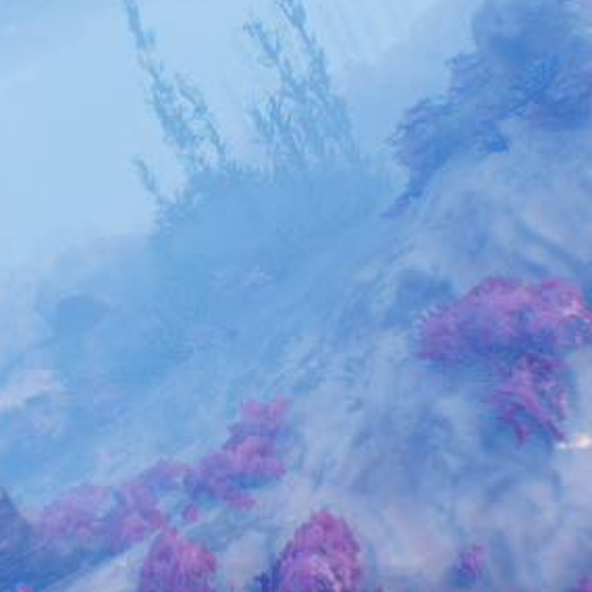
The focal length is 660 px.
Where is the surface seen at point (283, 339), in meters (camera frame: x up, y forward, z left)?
(-1.25, 17.47, 0.35)

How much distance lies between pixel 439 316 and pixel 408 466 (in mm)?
2644

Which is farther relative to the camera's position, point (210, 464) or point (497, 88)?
point (497, 88)

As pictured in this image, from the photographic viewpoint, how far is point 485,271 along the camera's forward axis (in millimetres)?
11926

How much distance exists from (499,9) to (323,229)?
8.88m

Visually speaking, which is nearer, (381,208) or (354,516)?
(354,516)

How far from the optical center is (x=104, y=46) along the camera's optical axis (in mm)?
72706

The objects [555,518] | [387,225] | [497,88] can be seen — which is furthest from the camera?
[387,225]

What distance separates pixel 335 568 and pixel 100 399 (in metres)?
12.9

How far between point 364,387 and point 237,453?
2.58 metres

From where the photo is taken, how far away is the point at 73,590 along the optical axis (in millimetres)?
9770

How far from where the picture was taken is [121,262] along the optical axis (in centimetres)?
2520

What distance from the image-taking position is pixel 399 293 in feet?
42.8

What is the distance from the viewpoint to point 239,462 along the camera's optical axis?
1144 cm

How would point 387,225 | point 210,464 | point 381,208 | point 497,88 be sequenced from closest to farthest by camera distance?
point 210,464 < point 497,88 < point 387,225 < point 381,208

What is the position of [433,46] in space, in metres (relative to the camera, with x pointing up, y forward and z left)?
(9.72, 27.65, -5.40)

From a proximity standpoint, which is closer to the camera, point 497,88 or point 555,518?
point 555,518

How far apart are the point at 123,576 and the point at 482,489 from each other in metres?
5.36

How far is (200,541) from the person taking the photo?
930cm

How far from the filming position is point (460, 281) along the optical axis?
12213 millimetres

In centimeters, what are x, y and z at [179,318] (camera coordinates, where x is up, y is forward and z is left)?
(-88, 2193, 388)

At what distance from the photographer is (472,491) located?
9.01 meters

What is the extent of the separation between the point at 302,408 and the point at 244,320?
23.9 ft
